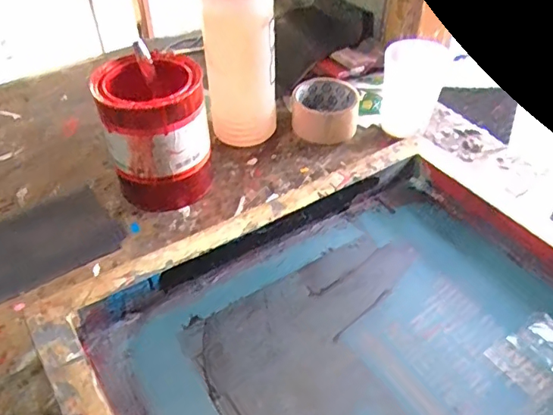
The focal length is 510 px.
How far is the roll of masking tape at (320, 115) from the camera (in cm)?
66.3
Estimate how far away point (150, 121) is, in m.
0.496
